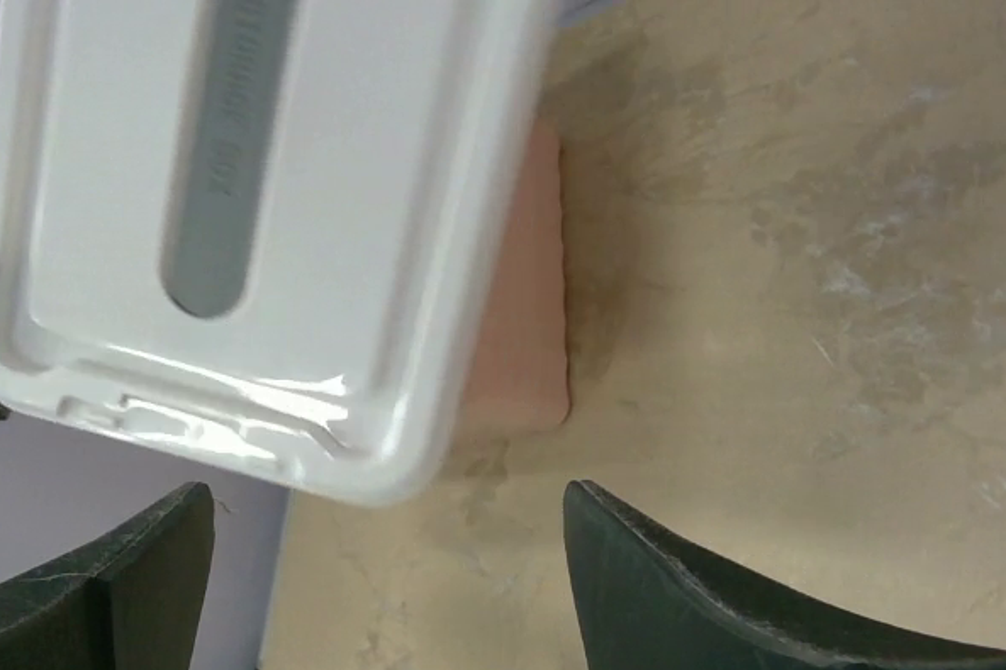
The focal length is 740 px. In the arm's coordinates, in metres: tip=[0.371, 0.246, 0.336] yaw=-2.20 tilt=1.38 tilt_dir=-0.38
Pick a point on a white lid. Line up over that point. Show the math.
White lid: pixel (253, 151)
Spot straight below the gripper: (939, 604)
Offset right in the image ≈ -0.101 m
Offset up in the image ≈ 0.160 m
Image right, in the arm's axes = (cos(yaw), sin(yaw)) = (cos(-2.20), sin(-2.20)) = (-0.589, -0.808)
Image up, in the arm's axes = (-sin(yaw), cos(yaw)) = (0.808, -0.589)
Move = offset right * image right + offset up * image up = -0.101 * (-0.589, -0.808) + 0.160 * (0.808, -0.589) = (0.189, -0.013) m
Goal = tip + move = (0.371, 0.246) + (0.189, -0.013) = (0.560, 0.233) m
Length of the move = sqrt(0.189^2 + (-0.013)^2) = 0.189 m
Lined up to begin with (within 0.02 m)? 0.189 >= 0.02, so no
